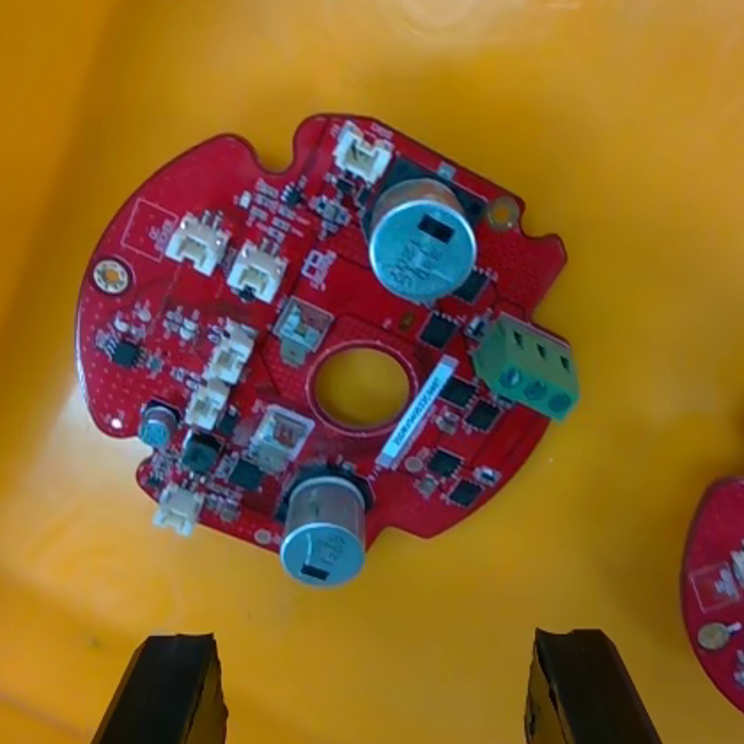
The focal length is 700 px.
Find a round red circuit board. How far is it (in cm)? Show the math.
Pixel: (328, 346)
Edges: (149, 448), (522, 208)
Size in the image = sqrt((522 - 149)**2 + (448 - 208)**2) = 444 px
Physical size ~ 8.2 cm
Depth = focal length * physical size / size in the image = 700 * 8.2 / 444 = 12.9 cm
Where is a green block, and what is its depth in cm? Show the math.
Pixel: (527, 369)
Edges: (478, 347), (578, 388)
Size in the image = sqrt((578 - 478)**2 + (388 - 347)**2) = 108 px
Physical size ~ 1.9 cm
Depth = focal length * physical size / size in the image = 700 * 1.9 / 108 = 12.3 cm
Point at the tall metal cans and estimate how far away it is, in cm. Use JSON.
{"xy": [413, 241], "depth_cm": 10.4}
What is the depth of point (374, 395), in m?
0.140
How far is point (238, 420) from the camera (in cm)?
13.6
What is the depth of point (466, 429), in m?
0.138
